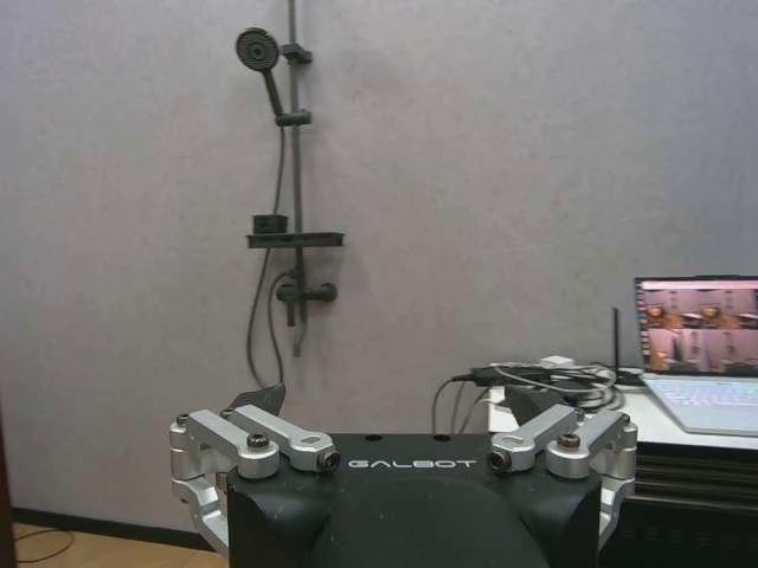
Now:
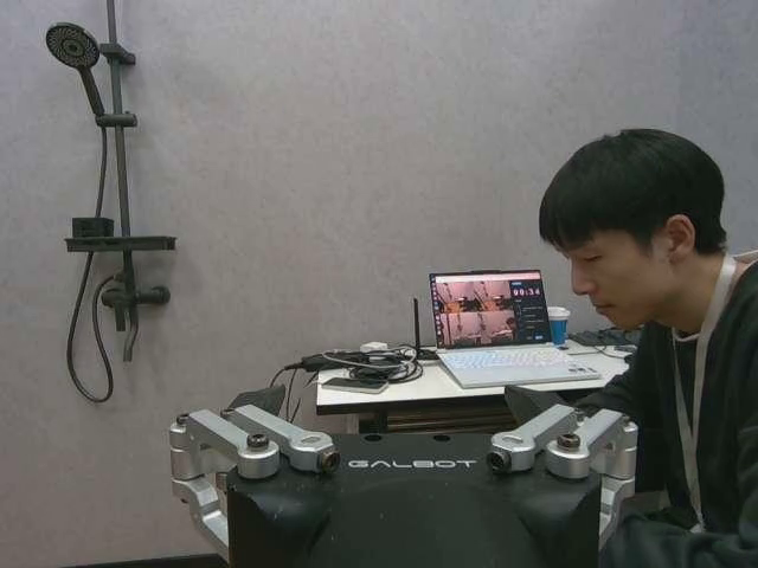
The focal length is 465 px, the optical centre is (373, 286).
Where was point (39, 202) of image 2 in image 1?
[228, 202]
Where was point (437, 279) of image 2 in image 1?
[645, 285]
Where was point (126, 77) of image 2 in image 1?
[303, 75]
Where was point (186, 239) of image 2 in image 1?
[354, 235]
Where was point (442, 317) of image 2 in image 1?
[651, 333]
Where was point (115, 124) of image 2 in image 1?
[292, 123]
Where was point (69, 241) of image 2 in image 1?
[250, 238]
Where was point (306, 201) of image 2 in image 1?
[480, 193]
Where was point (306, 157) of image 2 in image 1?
[482, 144]
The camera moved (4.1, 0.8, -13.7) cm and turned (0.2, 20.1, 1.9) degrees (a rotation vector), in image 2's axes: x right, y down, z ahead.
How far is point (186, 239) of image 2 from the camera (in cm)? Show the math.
In image 1: (354, 235)
Lens distortion: small
With the camera's turn undone = (354, 235) rotated by (-0.2, -20.1, -1.9) degrees = (179, 236)
Parallax in x = 179 - 186 = -7 px, too small to triangulate
Depth: about 146.1 cm
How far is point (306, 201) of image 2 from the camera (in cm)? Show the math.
In image 1: (480, 193)
Lens distortion: small
With the camera's turn undone = (480, 193) rotated by (-0.2, -20.1, -1.9) degrees = (312, 196)
Parallax in x = 312 - 306 = 6 px, too small to triangulate
Depth: about 148.9 cm
